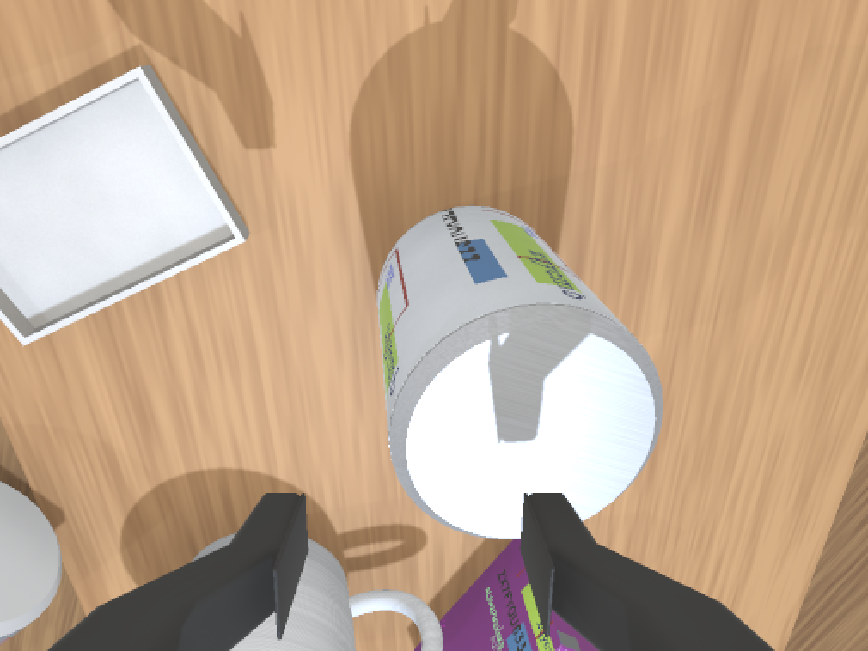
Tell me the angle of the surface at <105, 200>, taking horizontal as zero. Around 0 degrees
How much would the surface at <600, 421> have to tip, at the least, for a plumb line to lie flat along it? Around 90 degrees
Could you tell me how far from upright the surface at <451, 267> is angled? Around 0 degrees
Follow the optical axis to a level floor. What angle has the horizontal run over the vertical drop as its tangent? Around 24 degrees
